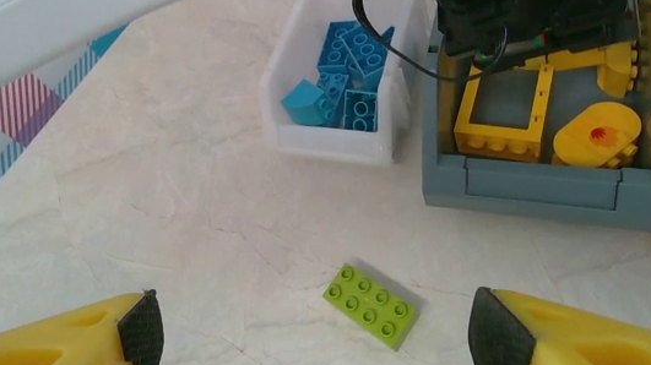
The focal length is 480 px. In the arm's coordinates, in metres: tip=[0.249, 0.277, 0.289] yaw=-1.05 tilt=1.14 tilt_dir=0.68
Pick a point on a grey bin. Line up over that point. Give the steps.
Grey bin: pixel (546, 189)
Going straight down, the gripper lands: below the image
Gap right in the image ≈ 0.089 m
Gap up in the image ≈ 0.136 m
Image right, in the arm's axes = (cos(yaw), sin(yaw)) = (cos(-1.05), sin(-1.05)) = (0.498, -0.867)
Image up, in the arm's axes = (-sin(yaw), cos(yaw)) = (0.867, 0.498)
Move = gap right * image right + gap up * image up = 0.089 * (0.498, -0.867) + 0.136 * (0.867, 0.498) = (0.162, -0.009) m
Goal = tip + move = (0.249, 0.277) + (0.162, -0.009) = (0.411, 0.268) m
Distance to move = sqrt(0.162^2 + (-0.009)^2) = 0.162 m
Lined up already (within 0.02 m)? 0.162 >= 0.02, so no
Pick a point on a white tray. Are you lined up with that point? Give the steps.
White tray: pixel (337, 140)
Going straight down, the gripper lands: below the image
Gap right in the image ≈ -0.053 m
Gap up in the image ≈ 0.217 m
Image right, in the arm's axes = (cos(yaw), sin(yaw)) = (cos(-1.05), sin(-1.05)) = (0.498, -0.867)
Image up, in the arm's axes = (-sin(yaw), cos(yaw)) = (0.867, 0.498)
Move = gap right * image right + gap up * image up = -0.053 * (0.498, -0.867) + 0.217 * (0.867, 0.498) = (0.162, 0.154) m
Goal = tip + move = (0.249, 0.277) + (0.162, 0.154) = (0.411, 0.431) m
Distance to move = sqrt(0.162^2 + 0.154^2) = 0.224 m
Lined up (within 0.02 m)? 0.224 >= 0.02, so no
